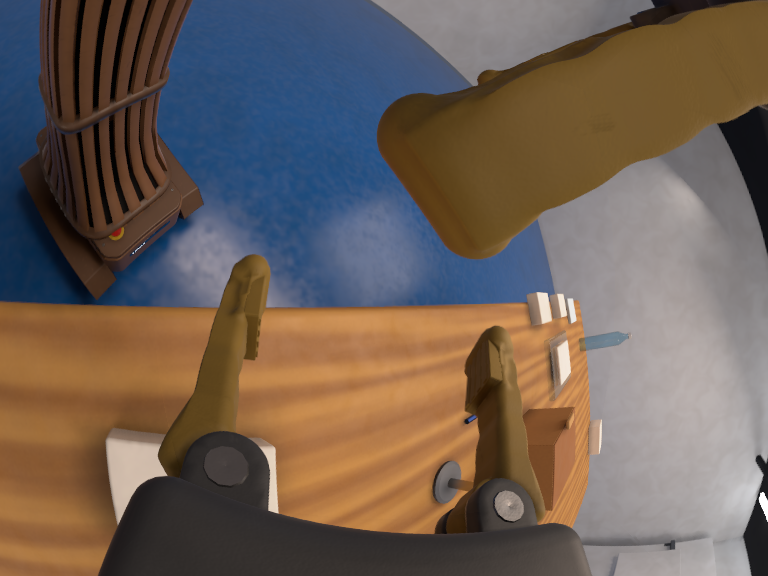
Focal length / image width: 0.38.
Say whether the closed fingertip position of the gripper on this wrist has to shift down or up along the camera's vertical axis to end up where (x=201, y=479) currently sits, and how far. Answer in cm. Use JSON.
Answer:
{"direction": "down", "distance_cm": 2.2}

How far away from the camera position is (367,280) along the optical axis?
4.506ft

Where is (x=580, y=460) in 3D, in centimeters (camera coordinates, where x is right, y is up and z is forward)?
(106.8, -93.8, 115.3)

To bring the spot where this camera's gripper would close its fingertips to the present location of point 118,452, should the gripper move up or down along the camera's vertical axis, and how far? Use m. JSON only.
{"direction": "down", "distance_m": 0.091}

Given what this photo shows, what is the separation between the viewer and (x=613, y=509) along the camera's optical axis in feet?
9.425

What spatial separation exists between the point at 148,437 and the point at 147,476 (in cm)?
2.9

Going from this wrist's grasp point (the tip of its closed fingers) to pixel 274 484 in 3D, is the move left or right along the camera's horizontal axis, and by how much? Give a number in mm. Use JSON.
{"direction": "left", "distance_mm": 81}

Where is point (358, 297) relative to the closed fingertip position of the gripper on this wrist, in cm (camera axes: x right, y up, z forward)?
(-11.0, -2.9, 117.7)

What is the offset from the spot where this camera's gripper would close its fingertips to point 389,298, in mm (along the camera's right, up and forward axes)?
(31, -38, 1317)

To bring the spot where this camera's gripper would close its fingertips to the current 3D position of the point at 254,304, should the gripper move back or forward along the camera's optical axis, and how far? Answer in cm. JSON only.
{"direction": "back", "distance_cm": 4.0}

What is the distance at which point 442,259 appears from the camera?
74.06 inches

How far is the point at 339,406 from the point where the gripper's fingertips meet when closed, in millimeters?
187

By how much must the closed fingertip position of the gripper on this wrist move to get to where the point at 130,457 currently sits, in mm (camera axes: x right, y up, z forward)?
(-159, -96, -19)

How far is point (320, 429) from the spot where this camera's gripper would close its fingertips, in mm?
186

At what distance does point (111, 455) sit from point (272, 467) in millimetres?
122

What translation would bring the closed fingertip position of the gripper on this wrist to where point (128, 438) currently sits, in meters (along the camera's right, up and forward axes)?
(-0.165, -0.086, -0.012)

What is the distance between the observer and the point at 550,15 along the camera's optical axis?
93.54 inches

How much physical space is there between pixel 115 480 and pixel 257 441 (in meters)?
0.121

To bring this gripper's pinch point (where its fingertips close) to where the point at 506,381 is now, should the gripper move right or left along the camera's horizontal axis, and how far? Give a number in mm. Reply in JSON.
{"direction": "right", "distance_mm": 51}

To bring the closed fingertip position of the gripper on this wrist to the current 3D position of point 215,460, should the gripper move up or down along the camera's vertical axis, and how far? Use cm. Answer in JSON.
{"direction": "down", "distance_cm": 2.0}
